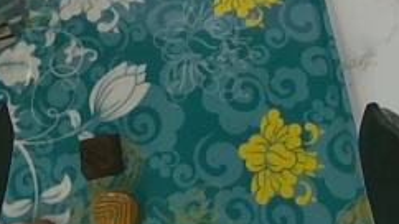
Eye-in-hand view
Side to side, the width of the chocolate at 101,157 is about 3 cm.
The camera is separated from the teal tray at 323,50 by 44 cm.
